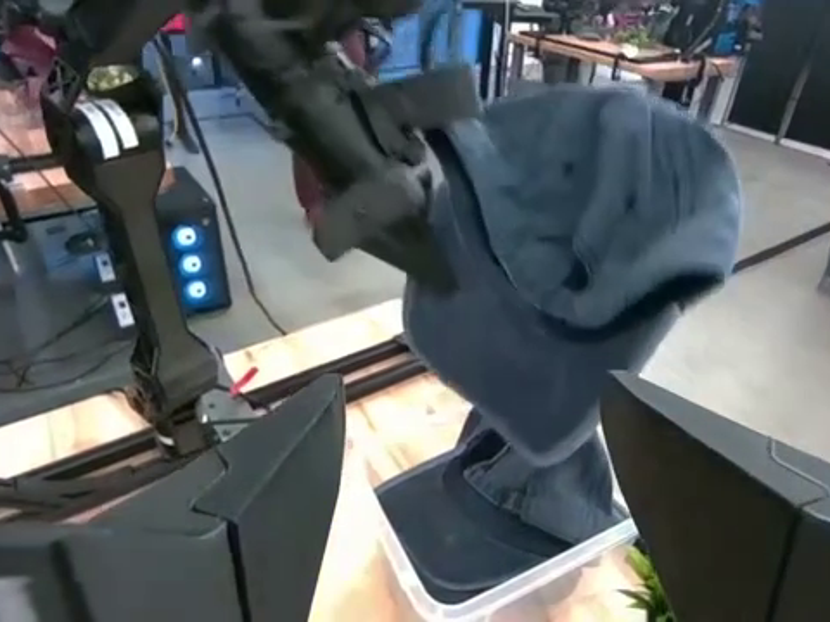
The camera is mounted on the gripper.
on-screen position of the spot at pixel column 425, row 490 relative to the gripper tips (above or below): below
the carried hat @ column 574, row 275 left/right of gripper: right
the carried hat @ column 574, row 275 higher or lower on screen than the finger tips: higher
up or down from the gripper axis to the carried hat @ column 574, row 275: down
